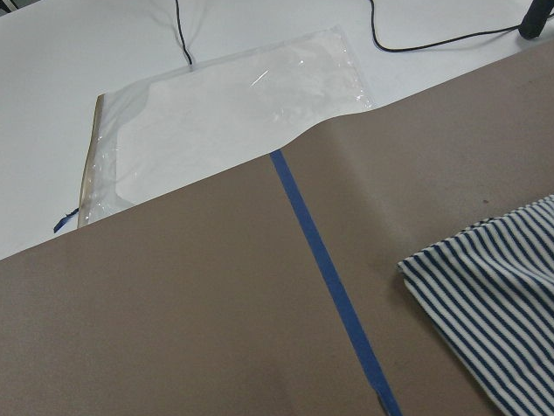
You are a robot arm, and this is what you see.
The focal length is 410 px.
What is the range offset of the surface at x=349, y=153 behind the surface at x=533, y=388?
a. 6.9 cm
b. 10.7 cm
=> b
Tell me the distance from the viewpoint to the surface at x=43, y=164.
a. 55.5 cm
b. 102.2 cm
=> a
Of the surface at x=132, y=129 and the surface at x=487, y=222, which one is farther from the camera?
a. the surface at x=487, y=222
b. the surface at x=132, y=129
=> b
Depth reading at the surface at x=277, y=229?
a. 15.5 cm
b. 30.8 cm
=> b
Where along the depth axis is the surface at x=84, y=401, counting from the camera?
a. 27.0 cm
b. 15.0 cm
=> a
